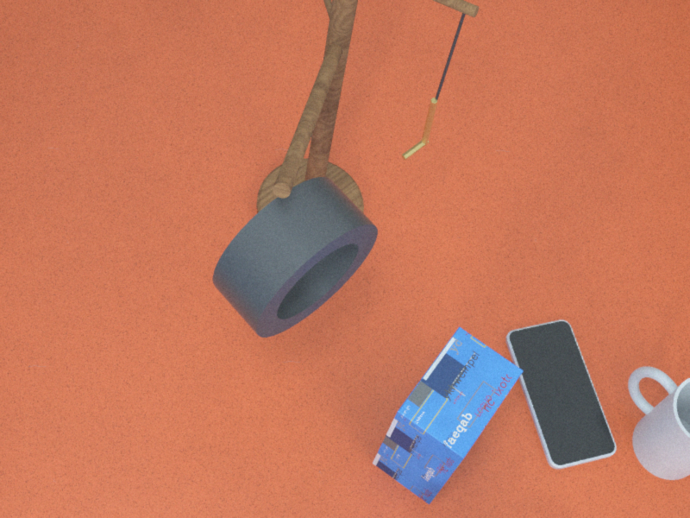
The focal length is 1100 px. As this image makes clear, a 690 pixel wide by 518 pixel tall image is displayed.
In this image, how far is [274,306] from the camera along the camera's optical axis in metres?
0.747

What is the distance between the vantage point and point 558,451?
1.031 meters

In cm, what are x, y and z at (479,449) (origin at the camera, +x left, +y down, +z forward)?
(-12.7, 17.9, 103.2)

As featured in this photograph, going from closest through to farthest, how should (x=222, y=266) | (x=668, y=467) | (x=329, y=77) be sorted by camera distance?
(x=222, y=266), (x=329, y=77), (x=668, y=467)

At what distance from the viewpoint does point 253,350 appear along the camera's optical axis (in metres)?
1.051

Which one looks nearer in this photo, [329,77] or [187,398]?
[329,77]

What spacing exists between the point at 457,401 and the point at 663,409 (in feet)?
0.716

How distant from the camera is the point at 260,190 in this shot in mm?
1114

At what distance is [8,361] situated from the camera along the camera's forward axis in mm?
1019

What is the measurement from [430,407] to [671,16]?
25.90 inches

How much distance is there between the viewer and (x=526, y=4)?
127.6 cm

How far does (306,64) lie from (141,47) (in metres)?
0.181

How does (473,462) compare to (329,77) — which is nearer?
(329,77)

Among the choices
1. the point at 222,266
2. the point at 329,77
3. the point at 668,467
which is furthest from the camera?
the point at 668,467

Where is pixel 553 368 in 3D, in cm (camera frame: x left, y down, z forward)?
(-20.3, 10.6, 106.8)

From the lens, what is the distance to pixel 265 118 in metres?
1.168

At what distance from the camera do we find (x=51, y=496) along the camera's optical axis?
96.9 centimetres

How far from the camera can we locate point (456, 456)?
872mm

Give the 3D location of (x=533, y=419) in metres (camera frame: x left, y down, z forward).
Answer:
(-0.180, 0.153, 1.048)

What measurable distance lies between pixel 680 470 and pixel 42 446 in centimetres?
58.3

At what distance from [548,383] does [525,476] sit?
94 millimetres

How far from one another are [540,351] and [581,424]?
8.0 centimetres
